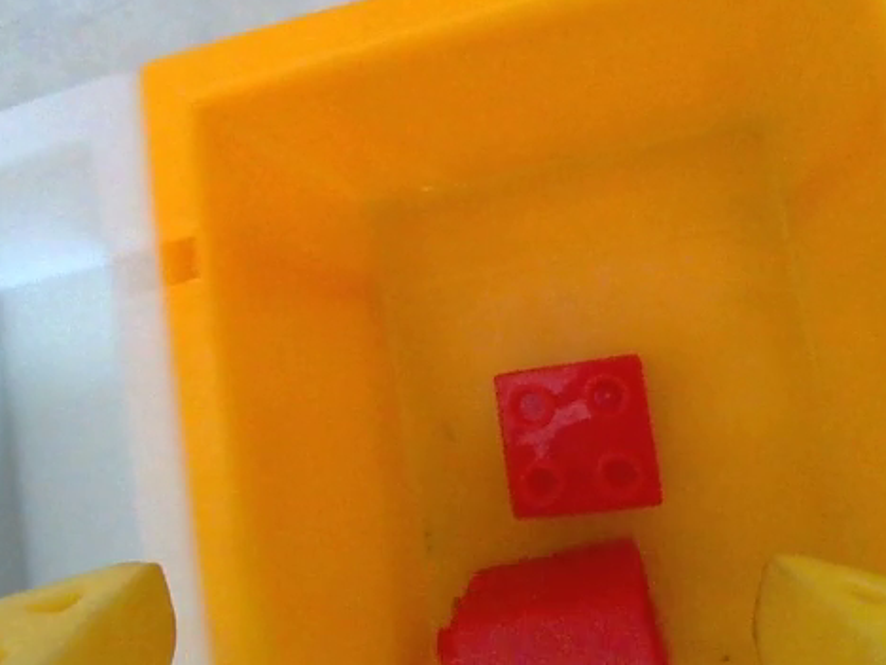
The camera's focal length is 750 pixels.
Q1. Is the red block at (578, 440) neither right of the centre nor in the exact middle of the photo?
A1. no

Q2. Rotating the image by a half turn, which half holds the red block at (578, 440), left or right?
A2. left

